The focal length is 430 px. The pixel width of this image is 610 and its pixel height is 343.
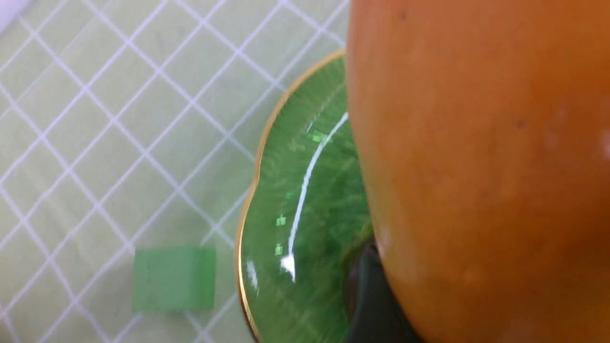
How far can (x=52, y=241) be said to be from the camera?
325mm

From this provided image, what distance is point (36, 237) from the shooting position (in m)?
0.329

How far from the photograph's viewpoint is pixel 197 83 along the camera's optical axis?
0.343m

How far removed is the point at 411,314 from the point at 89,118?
34.4cm

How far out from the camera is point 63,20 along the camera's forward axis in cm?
39.7

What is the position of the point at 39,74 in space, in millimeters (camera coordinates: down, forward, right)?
(-91, 382, -238)

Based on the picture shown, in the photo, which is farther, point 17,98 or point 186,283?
point 17,98

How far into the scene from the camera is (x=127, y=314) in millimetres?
291

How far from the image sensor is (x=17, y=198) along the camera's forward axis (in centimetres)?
34.5

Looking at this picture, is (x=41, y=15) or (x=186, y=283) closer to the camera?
(x=186, y=283)

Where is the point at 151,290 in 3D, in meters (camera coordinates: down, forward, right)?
(0.068, 0.258, -0.094)

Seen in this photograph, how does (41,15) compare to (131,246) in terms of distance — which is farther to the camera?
(41,15)

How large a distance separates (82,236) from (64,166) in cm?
6.4

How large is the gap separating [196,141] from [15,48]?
222 millimetres

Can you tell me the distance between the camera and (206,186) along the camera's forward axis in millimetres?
309

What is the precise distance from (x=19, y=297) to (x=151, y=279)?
0.131 metres

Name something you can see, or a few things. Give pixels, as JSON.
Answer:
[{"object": "mango", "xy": [476, 166]}, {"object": "plate", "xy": [295, 190]}]

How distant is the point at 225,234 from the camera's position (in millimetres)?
293
